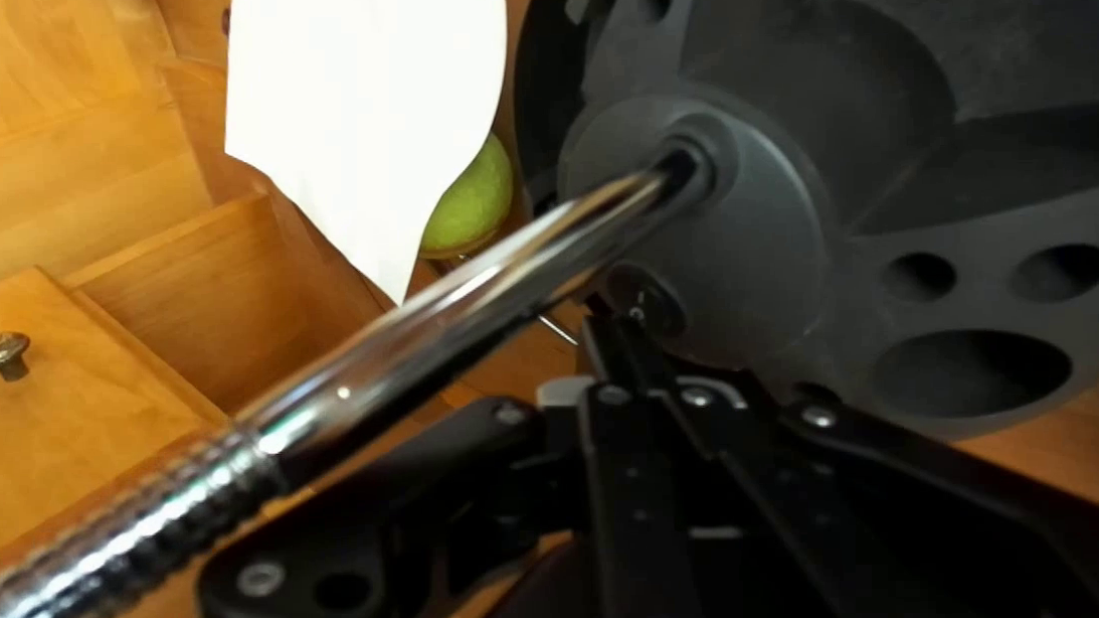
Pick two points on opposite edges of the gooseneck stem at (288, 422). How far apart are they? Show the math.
Real size ≈ 1.3 cm
Opposite edges: (269, 394), (323, 475)
Size in the image = sqrt((323 - 269)^2 + (475 - 394)^2) = 97 px
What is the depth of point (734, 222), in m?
0.150
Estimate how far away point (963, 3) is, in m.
0.162
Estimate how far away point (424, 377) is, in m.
0.108
